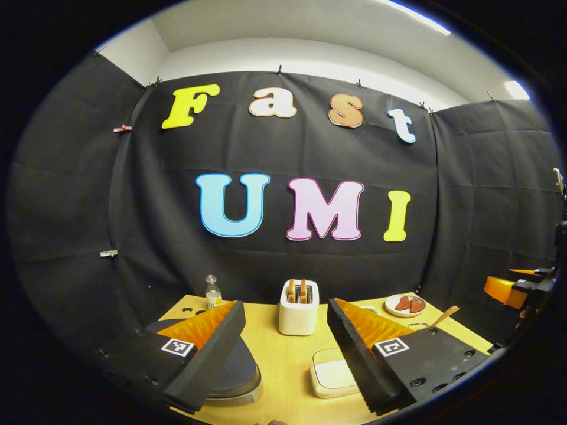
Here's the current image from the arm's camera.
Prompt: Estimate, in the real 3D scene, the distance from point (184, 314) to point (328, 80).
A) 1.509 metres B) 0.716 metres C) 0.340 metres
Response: A) 1.509 metres

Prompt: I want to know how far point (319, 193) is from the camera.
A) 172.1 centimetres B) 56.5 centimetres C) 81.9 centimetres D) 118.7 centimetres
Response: C) 81.9 centimetres

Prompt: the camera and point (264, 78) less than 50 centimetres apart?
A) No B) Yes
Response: A) No

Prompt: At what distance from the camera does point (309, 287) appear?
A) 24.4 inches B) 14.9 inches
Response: A) 24.4 inches

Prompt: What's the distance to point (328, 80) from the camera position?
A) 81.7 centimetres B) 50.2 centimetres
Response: A) 81.7 centimetres

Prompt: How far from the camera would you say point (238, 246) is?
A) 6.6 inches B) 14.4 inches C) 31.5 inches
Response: C) 31.5 inches

